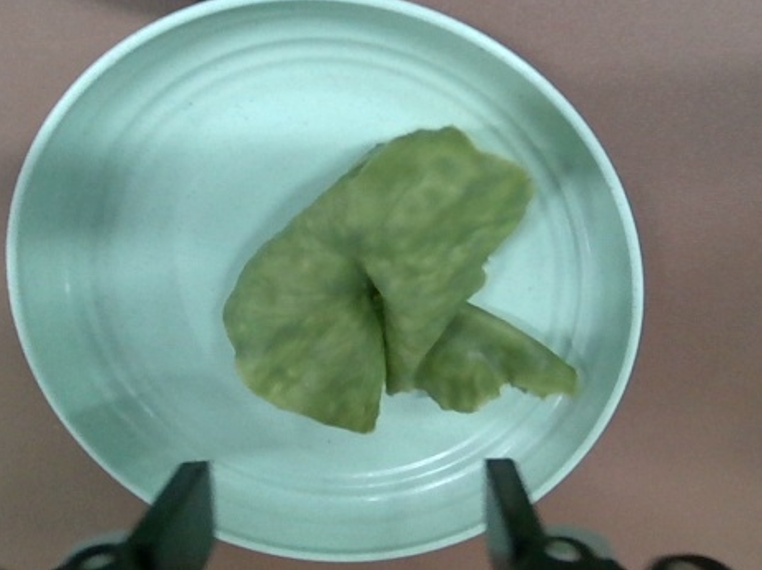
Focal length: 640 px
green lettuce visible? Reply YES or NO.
YES
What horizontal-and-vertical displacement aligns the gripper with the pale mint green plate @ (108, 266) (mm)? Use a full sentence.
In the wrist camera view, aligning the jaws with the pale mint green plate @ (108, 266) takes a move of 85 mm left and 48 mm up.
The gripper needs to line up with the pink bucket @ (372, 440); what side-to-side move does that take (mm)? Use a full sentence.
I don't see a pink bucket.
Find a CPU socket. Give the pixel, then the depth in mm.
I'd need a view that shows the CPU socket, and this one doesn't.
